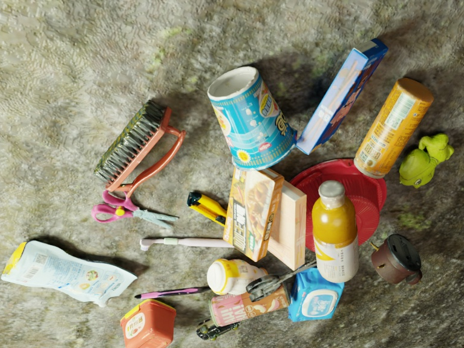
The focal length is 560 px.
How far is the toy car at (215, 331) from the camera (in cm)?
109.7
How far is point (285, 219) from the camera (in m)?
0.87
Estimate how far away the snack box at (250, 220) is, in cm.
84.8
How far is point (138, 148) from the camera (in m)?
0.72
